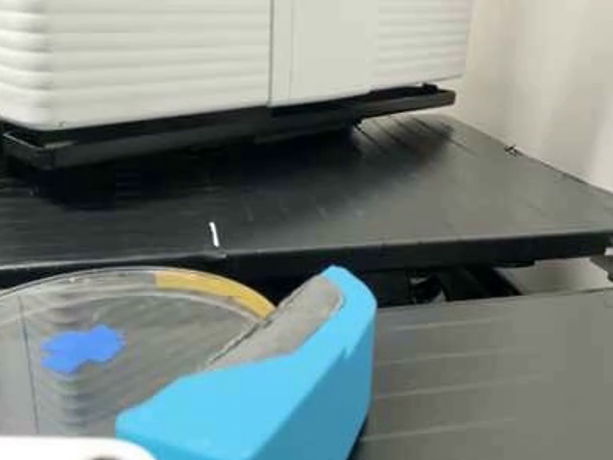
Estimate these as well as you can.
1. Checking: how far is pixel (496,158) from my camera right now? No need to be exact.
409 mm.
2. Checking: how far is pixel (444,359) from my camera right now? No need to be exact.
186 mm.
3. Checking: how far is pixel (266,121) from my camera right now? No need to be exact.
370 mm.
